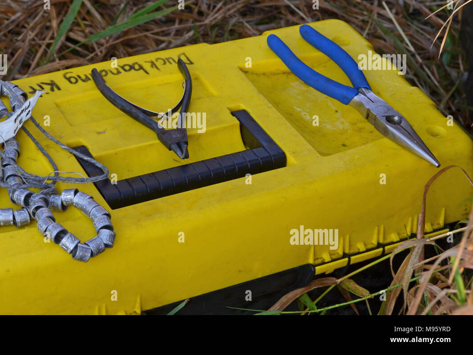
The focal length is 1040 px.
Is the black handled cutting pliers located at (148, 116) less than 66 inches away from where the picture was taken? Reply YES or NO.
YES.

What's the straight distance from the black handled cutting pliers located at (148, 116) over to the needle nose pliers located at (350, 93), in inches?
7.1 inches.

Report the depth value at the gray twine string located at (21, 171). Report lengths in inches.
32.9 inches.

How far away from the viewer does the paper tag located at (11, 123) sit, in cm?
85.1 centimetres.

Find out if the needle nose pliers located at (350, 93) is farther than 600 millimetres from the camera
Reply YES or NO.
YES.

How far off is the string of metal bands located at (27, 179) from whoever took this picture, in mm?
835 millimetres.

